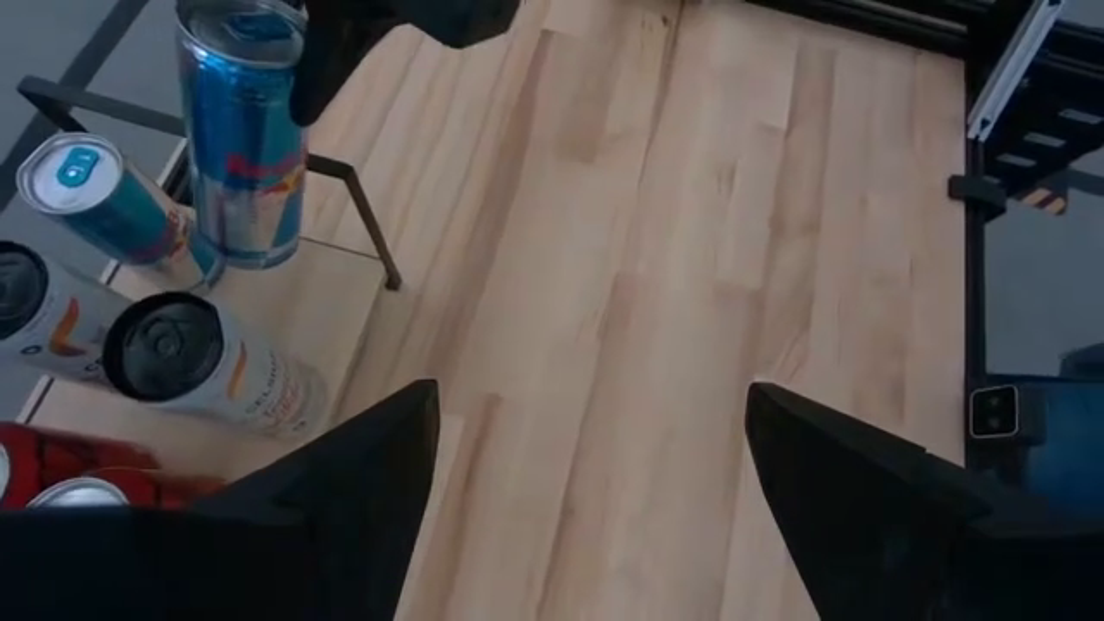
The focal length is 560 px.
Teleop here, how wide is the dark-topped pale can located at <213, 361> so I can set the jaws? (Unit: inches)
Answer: Just about 2.1 inches.
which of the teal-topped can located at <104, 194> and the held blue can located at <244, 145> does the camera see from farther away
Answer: The more distant is the teal-topped can.
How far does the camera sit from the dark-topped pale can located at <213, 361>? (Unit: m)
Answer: Somewhere near 0.263 metres.
